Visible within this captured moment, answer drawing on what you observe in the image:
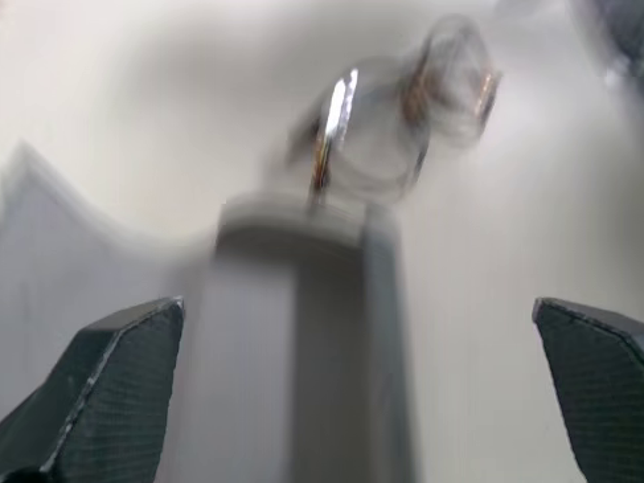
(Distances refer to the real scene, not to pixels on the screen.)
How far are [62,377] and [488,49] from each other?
0.281 m

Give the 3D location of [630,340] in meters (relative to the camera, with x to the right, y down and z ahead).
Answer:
(0.044, 0.014, 0.074)

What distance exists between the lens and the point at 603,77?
29.7 cm

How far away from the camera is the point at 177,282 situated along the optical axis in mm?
163

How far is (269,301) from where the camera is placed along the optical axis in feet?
0.542

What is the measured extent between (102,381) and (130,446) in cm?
1.2

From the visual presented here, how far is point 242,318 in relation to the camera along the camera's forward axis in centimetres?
16.0

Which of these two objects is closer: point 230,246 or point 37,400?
point 37,400

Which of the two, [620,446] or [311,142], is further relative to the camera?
[311,142]

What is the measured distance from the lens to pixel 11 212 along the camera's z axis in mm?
165

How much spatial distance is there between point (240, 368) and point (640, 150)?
229 mm

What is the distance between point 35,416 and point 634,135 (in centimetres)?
29.3

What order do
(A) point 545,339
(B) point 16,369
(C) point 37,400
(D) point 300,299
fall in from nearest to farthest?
(C) point 37,400 < (A) point 545,339 < (B) point 16,369 < (D) point 300,299

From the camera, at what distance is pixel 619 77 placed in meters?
0.301

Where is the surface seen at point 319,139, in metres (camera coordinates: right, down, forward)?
(-0.001, -0.042, 0.218)

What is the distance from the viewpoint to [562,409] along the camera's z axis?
9.1 cm

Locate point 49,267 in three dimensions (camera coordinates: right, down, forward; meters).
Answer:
(-0.083, 0.008, 0.156)

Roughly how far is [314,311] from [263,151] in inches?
2.94

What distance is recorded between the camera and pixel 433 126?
238 millimetres

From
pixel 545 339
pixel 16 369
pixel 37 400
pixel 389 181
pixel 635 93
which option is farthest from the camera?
pixel 635 93

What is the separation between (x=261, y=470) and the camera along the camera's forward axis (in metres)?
0.134

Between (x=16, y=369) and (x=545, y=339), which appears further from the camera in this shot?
(x=16, y=369)

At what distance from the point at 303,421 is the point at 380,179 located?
105 millimetres
